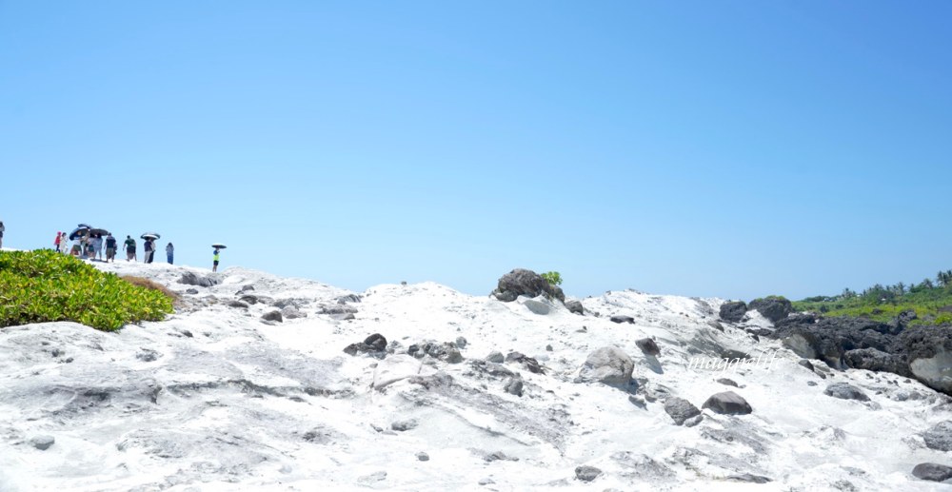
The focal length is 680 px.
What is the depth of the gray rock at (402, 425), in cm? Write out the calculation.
Opposite edges: (390, 427), (418, 423)
Real size ≈ 32.4 cm
Apparent size = sqrt((418 - 390)^2 + (427 - 423)^2) = 28 px
Distance from the camera = focal length * real size / apparent size = 680 * 32.4 / 28 = 786.9 cm
